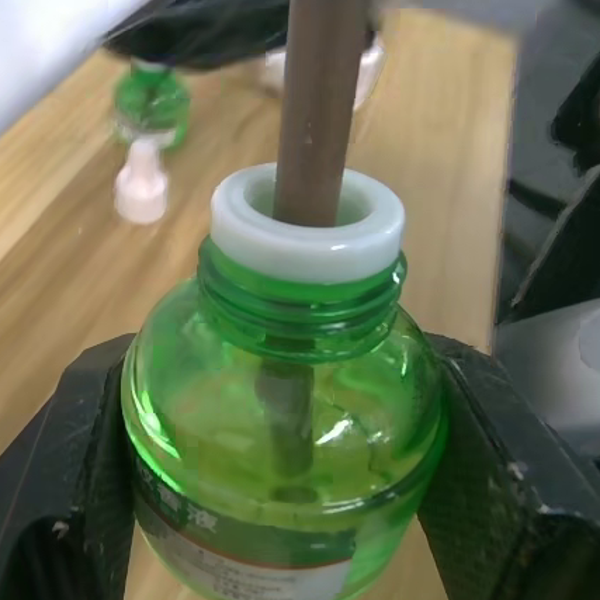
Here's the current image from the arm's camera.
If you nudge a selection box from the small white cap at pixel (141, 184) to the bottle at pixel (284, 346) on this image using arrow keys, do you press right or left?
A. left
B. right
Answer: B. right
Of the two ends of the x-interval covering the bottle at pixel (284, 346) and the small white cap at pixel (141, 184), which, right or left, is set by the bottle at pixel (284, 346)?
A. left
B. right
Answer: B. right
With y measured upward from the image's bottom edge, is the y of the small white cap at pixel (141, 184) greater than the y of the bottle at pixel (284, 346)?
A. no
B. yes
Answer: B. yes
